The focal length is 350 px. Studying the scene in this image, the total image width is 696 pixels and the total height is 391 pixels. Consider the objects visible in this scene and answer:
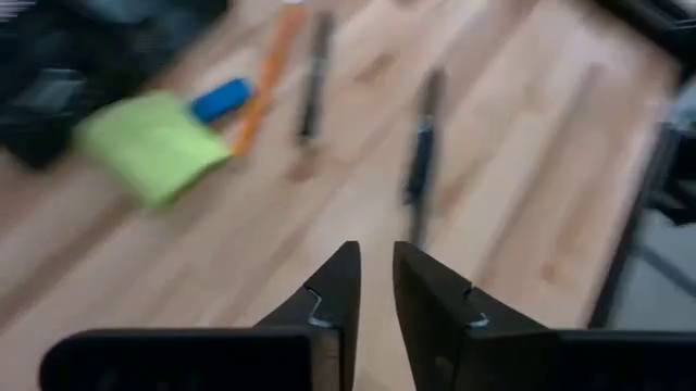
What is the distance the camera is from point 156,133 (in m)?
0.247

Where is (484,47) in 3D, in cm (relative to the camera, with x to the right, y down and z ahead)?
(14.0, -15.8, 36.4)

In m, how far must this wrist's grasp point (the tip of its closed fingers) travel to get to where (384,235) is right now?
0.159

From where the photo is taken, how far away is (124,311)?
214mm

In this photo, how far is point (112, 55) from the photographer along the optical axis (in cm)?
23.8

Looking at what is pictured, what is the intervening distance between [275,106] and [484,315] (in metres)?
0.257

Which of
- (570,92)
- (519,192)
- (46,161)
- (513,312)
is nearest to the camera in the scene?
(513,312)

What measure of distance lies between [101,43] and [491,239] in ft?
1.061

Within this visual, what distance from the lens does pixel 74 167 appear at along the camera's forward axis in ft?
0.775

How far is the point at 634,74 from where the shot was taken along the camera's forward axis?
405 millimetres

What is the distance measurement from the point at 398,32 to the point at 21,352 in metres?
0.372

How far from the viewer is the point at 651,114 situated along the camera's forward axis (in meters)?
0.389

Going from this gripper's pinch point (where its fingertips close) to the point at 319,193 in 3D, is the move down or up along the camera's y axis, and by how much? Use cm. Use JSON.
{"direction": "up", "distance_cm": 2.3}

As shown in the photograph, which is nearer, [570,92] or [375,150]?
[375,150]

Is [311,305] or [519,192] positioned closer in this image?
[311,305]

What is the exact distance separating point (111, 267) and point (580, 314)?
346 millimetres

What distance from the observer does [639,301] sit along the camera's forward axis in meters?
0.305

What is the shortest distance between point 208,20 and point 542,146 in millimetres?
323

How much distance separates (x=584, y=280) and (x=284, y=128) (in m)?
0.280

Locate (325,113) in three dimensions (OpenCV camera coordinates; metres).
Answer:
(-0.021, -0.071, 0.293)

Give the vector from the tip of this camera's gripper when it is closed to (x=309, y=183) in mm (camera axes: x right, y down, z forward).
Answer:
(-41, -31, 160)

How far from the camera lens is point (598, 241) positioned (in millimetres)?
312

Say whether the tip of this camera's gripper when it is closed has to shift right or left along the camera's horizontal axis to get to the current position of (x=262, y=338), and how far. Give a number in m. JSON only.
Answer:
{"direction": "left", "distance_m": 0.019}

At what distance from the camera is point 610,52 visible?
1.340ft

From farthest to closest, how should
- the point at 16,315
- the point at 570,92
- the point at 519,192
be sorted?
the point at 570,92 > the point at 519,192 > the point at 16,315

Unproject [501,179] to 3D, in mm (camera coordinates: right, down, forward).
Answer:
(134, -17, 311)

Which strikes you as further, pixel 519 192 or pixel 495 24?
pixel 495 24
